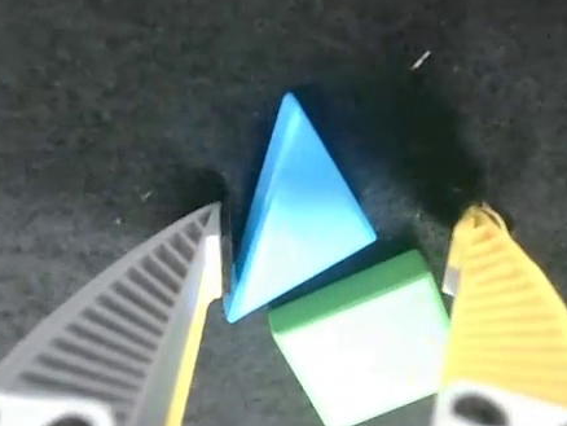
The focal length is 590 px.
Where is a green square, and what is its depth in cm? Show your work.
Position in the image: (363, 341)
Edges: (297, 375), (444, 312)
Span in pixels = √((444 − 297)² + (375 − 312)²) = 160 px
Physical span ≈ 3.3 cm
Distance from the camera = focal length × physical span ÷ span in pixels = 590 × 3.3 ÷ 160 = 12.2 cm
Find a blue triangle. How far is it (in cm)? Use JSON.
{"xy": [307, 224], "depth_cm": 11.0}
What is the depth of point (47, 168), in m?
0.107
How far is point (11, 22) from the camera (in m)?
0.096
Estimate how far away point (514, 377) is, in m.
0.081
